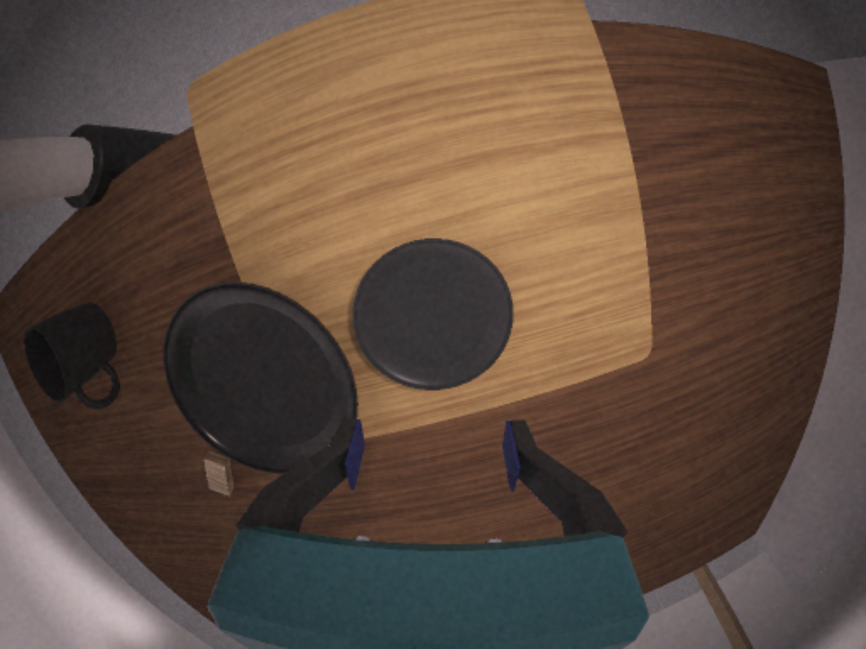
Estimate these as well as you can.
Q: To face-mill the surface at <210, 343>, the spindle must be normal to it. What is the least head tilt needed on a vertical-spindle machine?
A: about 0°
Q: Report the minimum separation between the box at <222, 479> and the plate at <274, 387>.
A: about 0.029 m
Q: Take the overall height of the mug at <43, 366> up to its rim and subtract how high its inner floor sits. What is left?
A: about 0.088 m
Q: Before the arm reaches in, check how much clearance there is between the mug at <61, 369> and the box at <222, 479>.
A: about 0.125 m
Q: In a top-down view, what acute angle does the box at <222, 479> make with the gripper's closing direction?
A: about 75°
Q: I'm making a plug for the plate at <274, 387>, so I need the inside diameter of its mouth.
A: about 0.202 m
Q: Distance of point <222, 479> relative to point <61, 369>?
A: about 0.225 m
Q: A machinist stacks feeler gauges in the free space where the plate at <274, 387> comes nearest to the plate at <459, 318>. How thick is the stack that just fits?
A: about 0.015 m
